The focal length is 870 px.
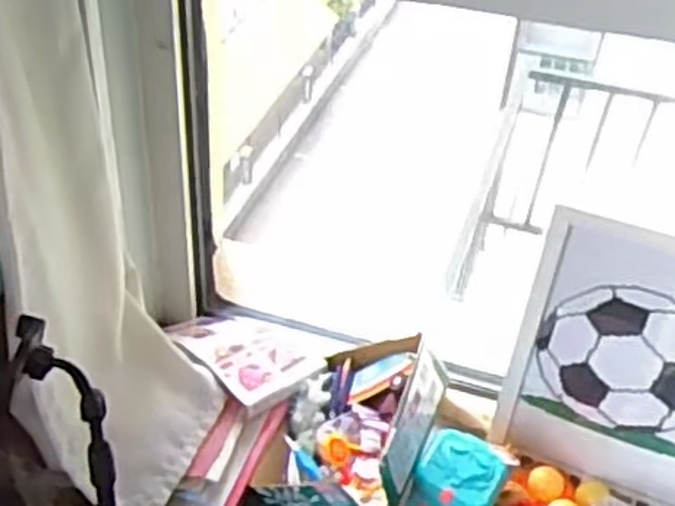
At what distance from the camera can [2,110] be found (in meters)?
0.666

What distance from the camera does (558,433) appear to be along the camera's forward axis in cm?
99.0

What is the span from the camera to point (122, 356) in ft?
2.933

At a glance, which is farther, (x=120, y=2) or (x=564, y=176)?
(x=564, y=176)

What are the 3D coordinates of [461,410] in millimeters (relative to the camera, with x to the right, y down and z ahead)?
(149, 189, 1061)

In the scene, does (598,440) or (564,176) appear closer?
(598,440)

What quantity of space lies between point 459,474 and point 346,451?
0.403 feet

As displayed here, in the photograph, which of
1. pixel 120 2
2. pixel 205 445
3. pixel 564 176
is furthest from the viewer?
pixel 564 176

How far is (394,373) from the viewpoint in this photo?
0.992 m

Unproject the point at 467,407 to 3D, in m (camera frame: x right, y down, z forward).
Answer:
(0.156, 0.186, 1.062)

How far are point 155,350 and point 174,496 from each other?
0.506 ft

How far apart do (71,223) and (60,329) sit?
0.100 meters

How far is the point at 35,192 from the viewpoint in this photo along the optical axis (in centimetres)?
74.1

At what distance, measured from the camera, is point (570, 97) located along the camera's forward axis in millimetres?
2294

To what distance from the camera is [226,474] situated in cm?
90.6

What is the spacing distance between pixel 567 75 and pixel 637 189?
34.0 centimetres

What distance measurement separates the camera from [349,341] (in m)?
1.094

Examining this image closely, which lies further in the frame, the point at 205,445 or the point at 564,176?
the point at 564,176

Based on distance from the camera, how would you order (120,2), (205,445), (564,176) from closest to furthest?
1. (120,2)
2. (205,445)
3. (564,176)

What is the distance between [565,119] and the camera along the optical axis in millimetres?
2306

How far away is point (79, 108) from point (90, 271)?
15.9cm

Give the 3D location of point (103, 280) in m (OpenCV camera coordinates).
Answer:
(-0.236, 0.027, 0.866)

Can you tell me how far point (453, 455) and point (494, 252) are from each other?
64.02 inches
